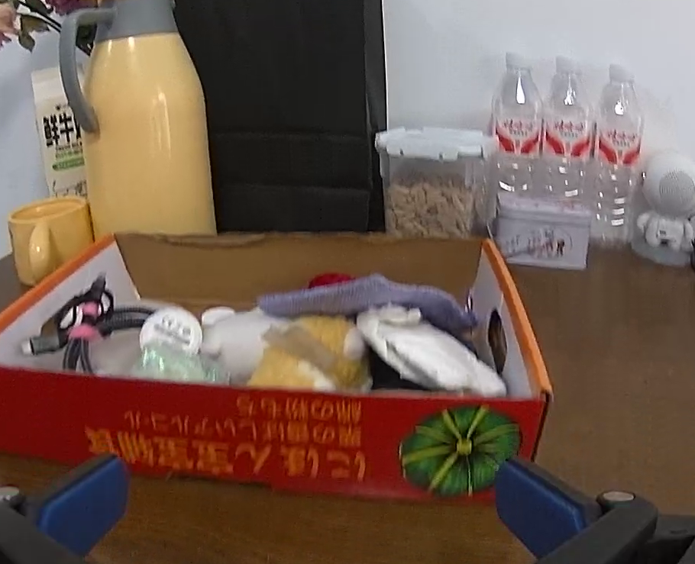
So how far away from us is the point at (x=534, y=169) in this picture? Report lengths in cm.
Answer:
64.2 cm
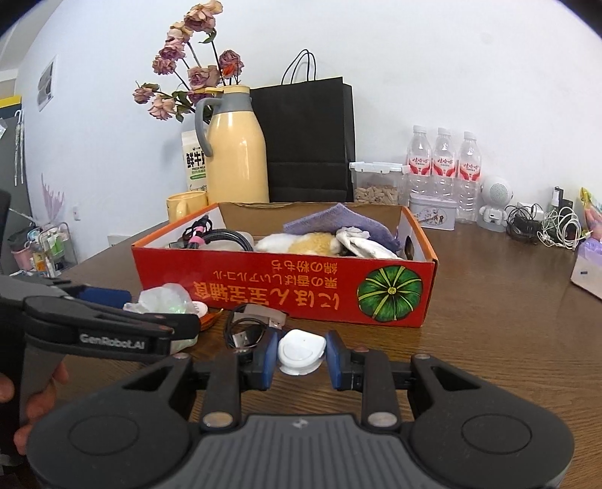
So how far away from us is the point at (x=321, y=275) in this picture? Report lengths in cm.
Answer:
24.8 cm
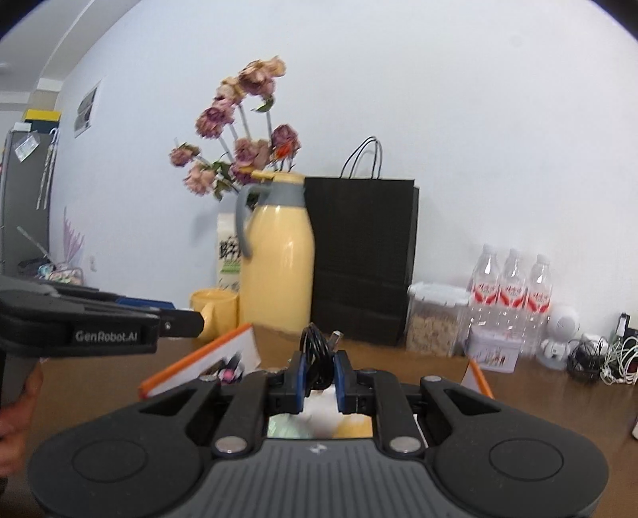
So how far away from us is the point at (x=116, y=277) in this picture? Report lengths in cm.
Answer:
120.0 cm
